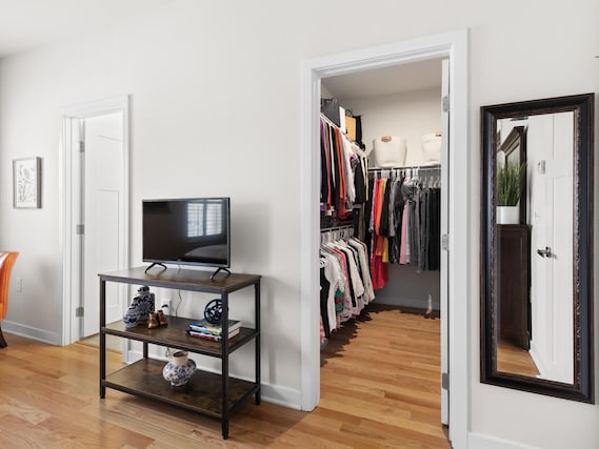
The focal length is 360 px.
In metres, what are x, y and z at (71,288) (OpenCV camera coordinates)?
(-2.08, 0.59, 3.31)

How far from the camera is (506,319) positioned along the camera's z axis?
1.73 meters

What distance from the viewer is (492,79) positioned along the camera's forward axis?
173 cm

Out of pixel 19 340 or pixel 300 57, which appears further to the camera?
pixel 19 340

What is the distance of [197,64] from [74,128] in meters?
1.57

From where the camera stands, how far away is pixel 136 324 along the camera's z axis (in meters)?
2.34

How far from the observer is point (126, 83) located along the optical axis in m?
2.84

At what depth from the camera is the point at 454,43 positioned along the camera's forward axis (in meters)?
1.79

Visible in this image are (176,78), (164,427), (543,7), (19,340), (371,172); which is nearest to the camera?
(543,7)

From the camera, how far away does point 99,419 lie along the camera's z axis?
2.08 metres

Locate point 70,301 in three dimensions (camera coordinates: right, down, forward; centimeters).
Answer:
(-209, 70, 331)

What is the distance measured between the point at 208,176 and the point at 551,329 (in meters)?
2.14

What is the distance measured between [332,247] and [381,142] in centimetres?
169

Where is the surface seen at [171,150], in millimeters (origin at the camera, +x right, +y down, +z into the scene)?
(-941, -540, 2649)

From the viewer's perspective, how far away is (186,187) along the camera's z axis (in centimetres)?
258

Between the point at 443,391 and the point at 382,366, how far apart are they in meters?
0.83

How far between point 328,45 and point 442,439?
2.27m

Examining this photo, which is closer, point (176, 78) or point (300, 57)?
point (300, 57)

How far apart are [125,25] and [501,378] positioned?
136 inches

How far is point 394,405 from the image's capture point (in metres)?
2.23

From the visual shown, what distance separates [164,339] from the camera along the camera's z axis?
82.9 inches

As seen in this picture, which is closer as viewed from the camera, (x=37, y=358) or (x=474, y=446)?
(x=474, y=446)

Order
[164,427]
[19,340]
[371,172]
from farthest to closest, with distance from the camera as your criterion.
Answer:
[371,172] → [19,340] → [164,427]
